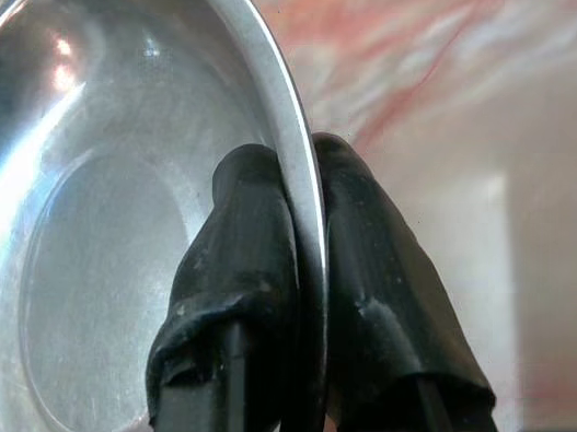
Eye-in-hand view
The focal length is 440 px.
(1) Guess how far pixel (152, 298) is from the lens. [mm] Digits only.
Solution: 122
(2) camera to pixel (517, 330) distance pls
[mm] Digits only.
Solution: 140
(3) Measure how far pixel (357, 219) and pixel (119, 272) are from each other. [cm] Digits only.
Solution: 9.2
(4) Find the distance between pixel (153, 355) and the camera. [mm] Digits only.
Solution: 62
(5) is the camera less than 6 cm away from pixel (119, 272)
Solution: no
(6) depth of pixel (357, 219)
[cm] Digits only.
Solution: 6.3
